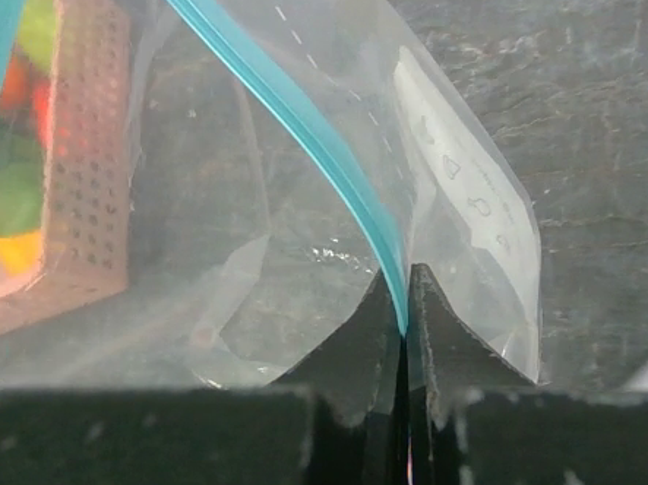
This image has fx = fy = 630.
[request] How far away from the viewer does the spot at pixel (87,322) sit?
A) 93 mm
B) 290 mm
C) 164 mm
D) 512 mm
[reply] D
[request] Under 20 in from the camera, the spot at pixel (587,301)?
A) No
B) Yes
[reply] B
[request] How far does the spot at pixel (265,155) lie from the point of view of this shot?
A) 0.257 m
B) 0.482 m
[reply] B
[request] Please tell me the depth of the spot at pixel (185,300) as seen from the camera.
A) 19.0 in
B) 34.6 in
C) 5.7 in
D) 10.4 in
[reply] A
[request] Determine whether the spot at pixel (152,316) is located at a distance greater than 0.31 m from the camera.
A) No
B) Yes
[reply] B
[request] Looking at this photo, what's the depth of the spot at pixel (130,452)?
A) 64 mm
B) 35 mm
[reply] B
